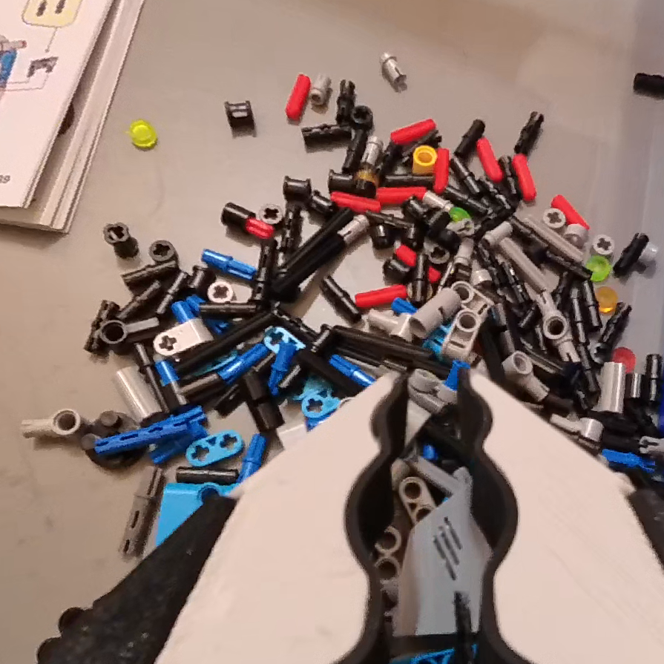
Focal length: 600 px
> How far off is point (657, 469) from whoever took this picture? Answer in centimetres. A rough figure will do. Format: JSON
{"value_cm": 16}
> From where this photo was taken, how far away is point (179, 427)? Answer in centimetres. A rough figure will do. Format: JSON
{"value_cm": 17}
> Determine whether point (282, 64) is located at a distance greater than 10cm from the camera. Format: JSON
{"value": true}
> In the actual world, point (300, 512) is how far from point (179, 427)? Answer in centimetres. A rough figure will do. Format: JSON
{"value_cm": 9}
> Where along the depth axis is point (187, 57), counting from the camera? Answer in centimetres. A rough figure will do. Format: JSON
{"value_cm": 24}
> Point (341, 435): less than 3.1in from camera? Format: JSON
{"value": false}
